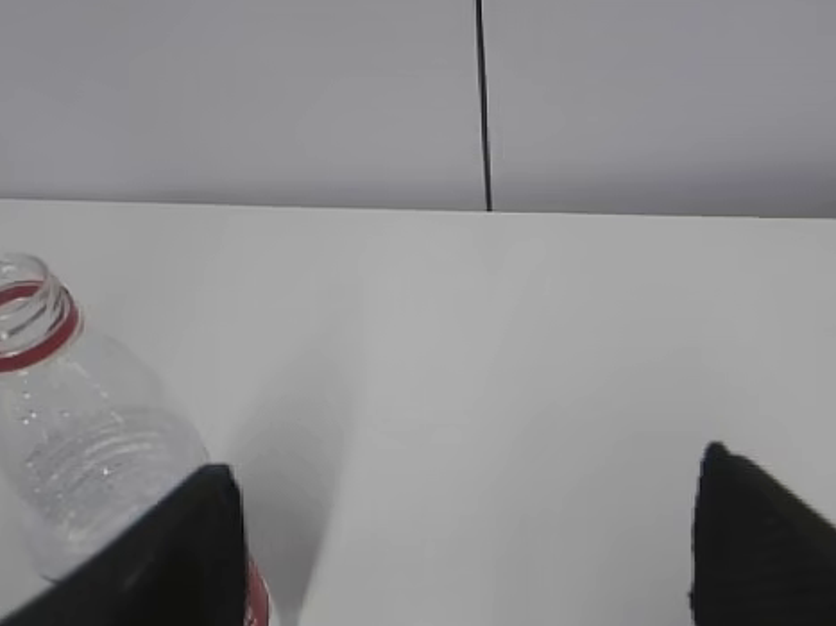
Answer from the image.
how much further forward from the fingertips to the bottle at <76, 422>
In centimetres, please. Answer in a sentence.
Counting only the direction the gripper points, the bottle at <76, 422> is ahead of the jaw tips by 12.7 centimetres.
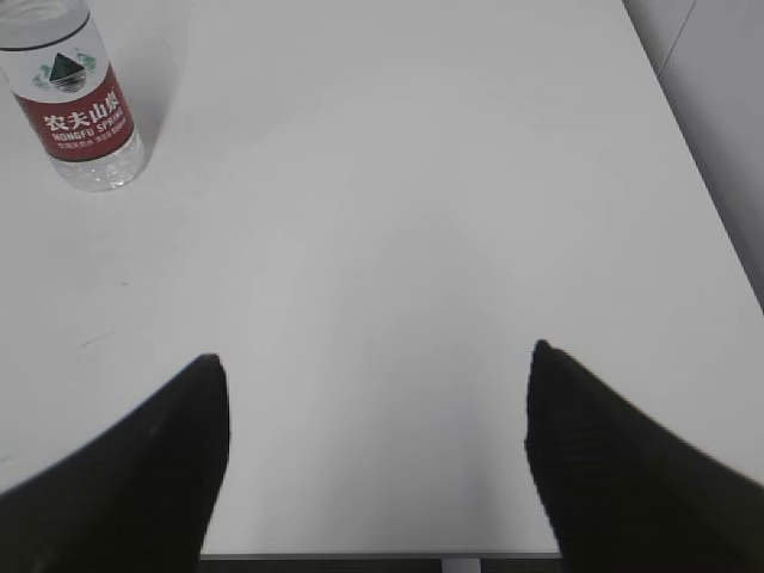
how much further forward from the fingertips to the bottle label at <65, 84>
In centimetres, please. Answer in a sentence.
Counting only the direction the gripper points, the bottle label at <65, 84> is ahead of the jaw tips by 28.1 centimetres.
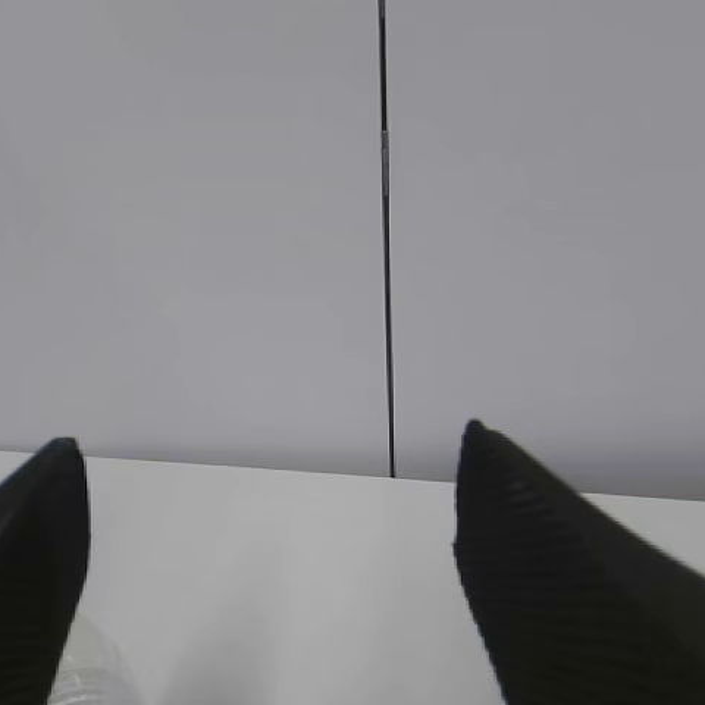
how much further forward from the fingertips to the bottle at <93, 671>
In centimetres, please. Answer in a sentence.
Counting only the direction the gripper points, the bottle at <93, 671> is ahead of the jaw tips by 8.7 centimetres.
